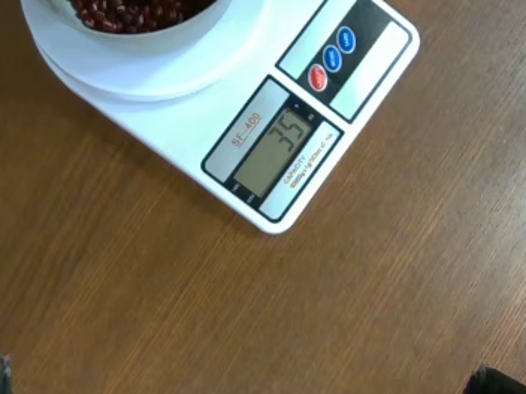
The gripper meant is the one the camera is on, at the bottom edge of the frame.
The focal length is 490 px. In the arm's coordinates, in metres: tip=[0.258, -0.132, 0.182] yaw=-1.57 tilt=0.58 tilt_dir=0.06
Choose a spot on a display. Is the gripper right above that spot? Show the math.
Display: pixel (278, 145)
Spot straight below the gripper: (255, 317)
Gap right in the image ≈ 0.013 m
Gap up in the image ≈ 0.099 m
Image right, in the arm's axes = (cos(yaw), sin(yaw)) = (cos(-1.57), sin(-1.57)) = (0.001, -1.000)
Image up, in the arm's axes = (-sin(yaw), cos(yaw)) = (1.000, 0.001)
Move = gap right * image right + gap up * image up = 0.013 * (0.001, -1.000) + 0.099 * (1.000, 0.001) = (0.099, -0.013) m
Target = tip + move = (0.258, -0.132) + (0.099, -0.013) = (0.357, -0.145) m
Length of the move = sqrt(0.099^2 + (-0.013)^2) = 0.100 m
Lined up (within 0.02 m)? 0.100 >= 0.02, so no
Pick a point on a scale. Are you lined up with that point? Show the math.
Scale: pixel (248, 103)
Spot straight below the gripper: (255, 317)
Gap right in the image ≈ -0.004 m
Gap up in the image ≈ 0.123 m
Image right, in the arm's axes = (cos(yaw), sin(yaw)) = (cos(-1.57), sin(-1.57)) = (0.001, -1.000)
Image up, in the arm's axes = (-sin(yaw), cos(yaw)) = (1.000, 0.001)
Move = gap right * image right + gap up * image up = -0.004 * (0.001, -1.000) + 0.123 * (1.000, 0.001) = (0.123, 0.004) m
Target = tip + move = (0.258, -0.132) + (0.123, 0.004) = (0.381, -0.128) m
Length of the move = sqrt(0.123^2 + 0.004^2) = 0.123 m
Lined up (within 0.02 m)? 0.123 >= 0.02, so no
